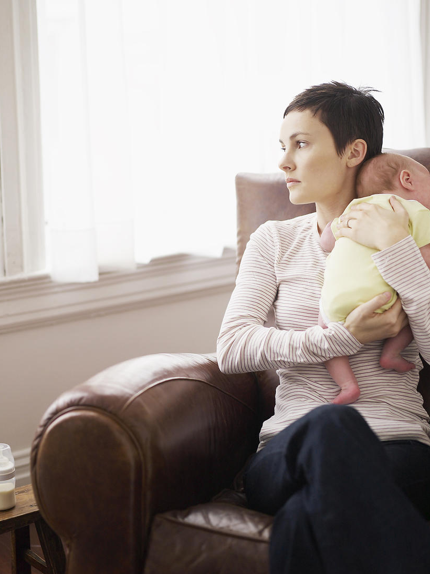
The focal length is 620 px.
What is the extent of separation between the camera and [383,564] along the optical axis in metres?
0.89

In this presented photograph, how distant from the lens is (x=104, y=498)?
109 cm

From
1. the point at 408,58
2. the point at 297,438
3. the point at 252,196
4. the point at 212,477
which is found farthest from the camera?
the point at 408,58

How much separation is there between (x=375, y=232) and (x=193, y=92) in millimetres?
1116

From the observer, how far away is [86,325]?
2.07 meters

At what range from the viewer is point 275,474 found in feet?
3.69

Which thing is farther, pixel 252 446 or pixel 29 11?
pixel 29 11

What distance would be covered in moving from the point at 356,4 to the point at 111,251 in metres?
1.53

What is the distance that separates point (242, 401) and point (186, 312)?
0.91 meters

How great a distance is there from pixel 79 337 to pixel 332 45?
1.56 meters

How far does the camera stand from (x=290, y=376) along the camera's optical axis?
138 cm

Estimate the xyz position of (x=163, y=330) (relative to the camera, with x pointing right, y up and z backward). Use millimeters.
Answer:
(-188, -160, -2277)

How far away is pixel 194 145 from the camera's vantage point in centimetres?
217

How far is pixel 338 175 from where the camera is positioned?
1417 millimetres

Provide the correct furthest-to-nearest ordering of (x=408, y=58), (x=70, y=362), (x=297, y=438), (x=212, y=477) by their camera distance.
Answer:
(x=408, y=58), (x=70, y=362), (x=212, y=477), (x=297, y=438)

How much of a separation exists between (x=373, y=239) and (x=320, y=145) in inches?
11.0

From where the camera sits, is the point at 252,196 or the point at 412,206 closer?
the point at 412,206

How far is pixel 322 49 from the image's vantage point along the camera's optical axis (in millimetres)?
2490

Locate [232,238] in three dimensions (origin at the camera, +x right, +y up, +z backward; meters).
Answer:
(0.07, 0.18, -2.36)

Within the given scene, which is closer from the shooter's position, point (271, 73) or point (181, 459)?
point (181, 459)

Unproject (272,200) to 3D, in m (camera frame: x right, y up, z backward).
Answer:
(0.16, 0.24, -1.69)

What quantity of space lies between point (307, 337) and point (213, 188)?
1080 millimetres

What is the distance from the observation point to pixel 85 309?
203 centimetres
